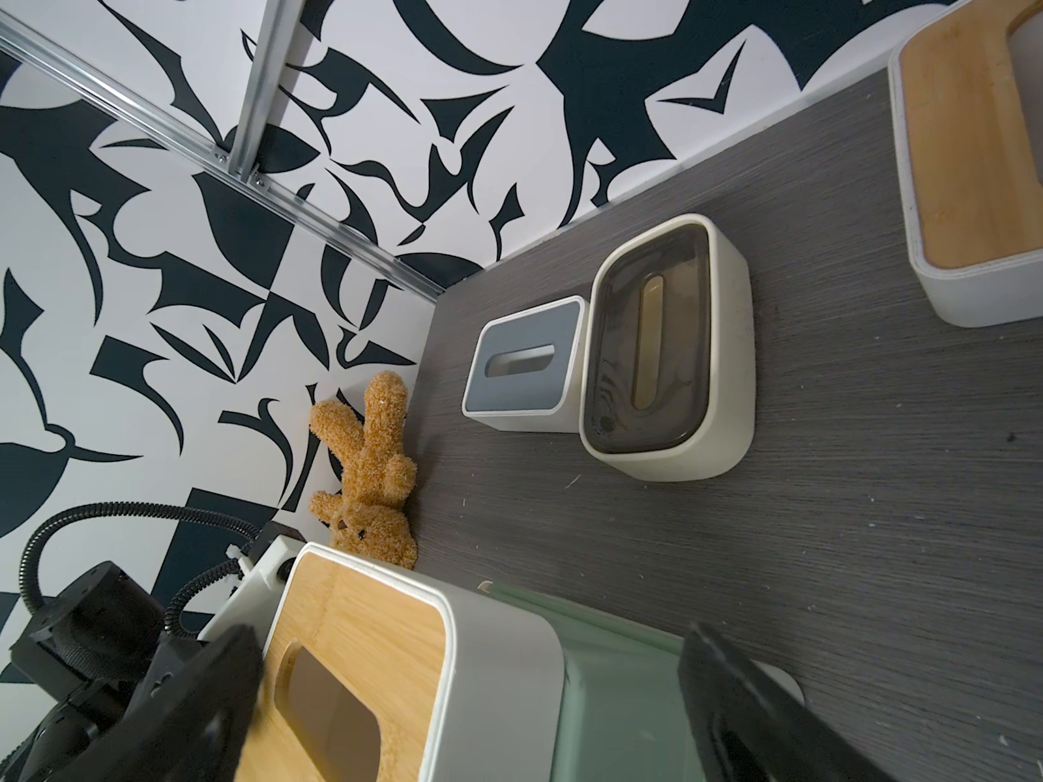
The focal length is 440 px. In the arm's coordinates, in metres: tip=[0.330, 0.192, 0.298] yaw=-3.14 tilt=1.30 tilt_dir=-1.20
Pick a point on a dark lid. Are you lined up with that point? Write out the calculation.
Dark lid: pixel (648, 354)
Spot straight below the gripper: (896, 715)
Offset right in the image ≈ -0.040 m
Offset up in the image ≈ 0.225 m
Image right, in the arm's axes = (cos(yaw), sin(yaw)) = (cos(-3.14), sin(-3.14)) = (-1.000, -0.002)
Image up, in the arm's axes = (-sin(yaw), cos(yaw)) = (0.002, -1.000)
Move = offset right × image right + offset up × image up = -0.040 × (-1.000, -0.002) + 0.225 × (0.002, -1.000) = (0.040, -0.225) m
New position = tip + move = (0.330, 0.192) + (0.040, -0.225) = (0.370, -0.033) m
Distance to move = √(0.040² + (-0.225)²) = 0.229 m
Lined up (within 0.02 m)? 0.229 ≥ 0.02, so no
